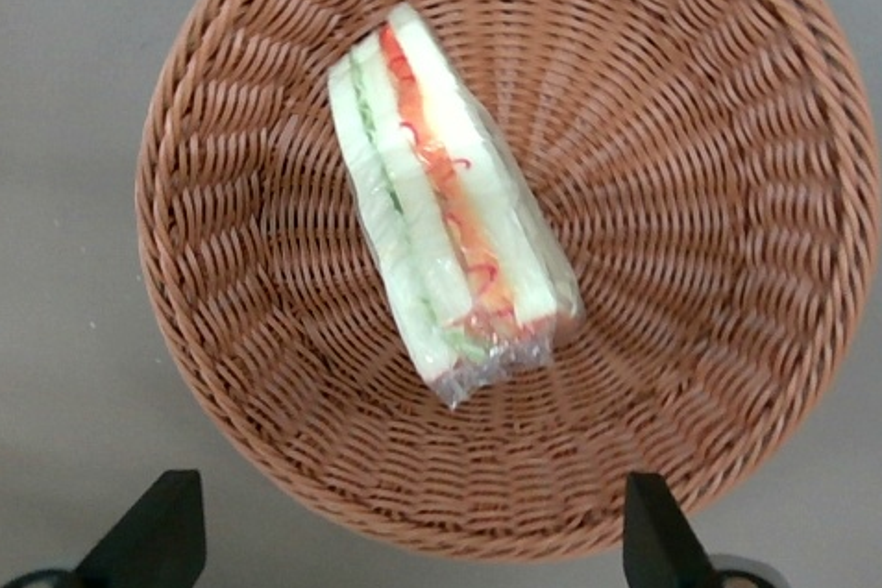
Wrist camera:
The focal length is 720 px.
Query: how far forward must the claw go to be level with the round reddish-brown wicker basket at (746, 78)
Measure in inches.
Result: 5.6 in
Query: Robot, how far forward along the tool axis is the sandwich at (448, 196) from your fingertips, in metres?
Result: 0.080 m
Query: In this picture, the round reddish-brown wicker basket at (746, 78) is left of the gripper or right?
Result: right
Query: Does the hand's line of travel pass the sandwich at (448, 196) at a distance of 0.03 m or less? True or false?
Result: false
